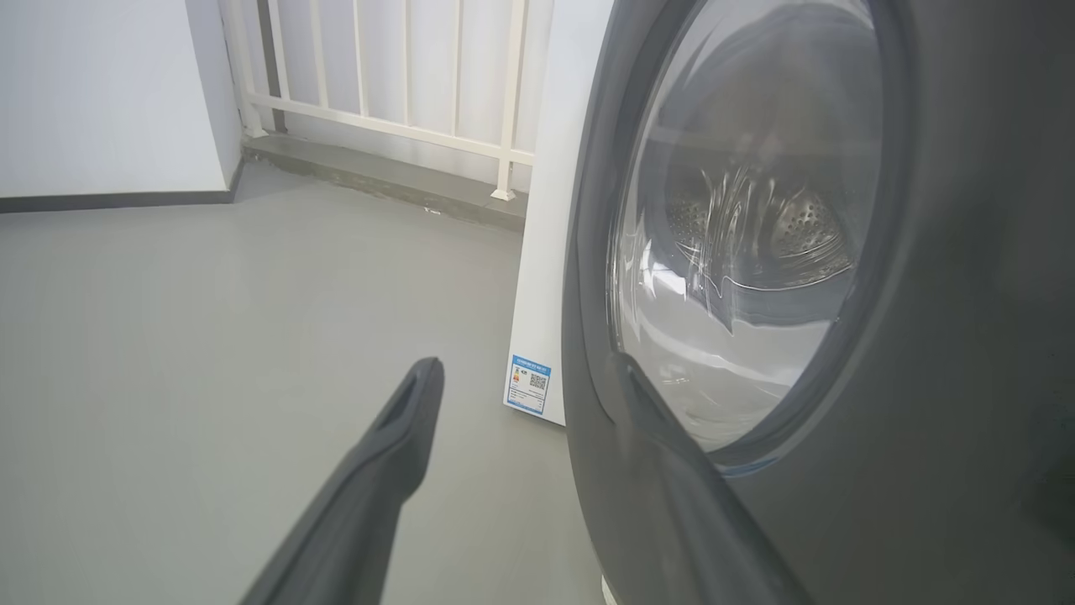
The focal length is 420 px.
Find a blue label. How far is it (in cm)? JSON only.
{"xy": [528, 384], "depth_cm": 65.6}
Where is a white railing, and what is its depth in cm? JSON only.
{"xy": [406, 83], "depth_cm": 129.5}
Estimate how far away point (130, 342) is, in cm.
72.6
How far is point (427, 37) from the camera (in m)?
1.21
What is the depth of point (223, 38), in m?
1.30
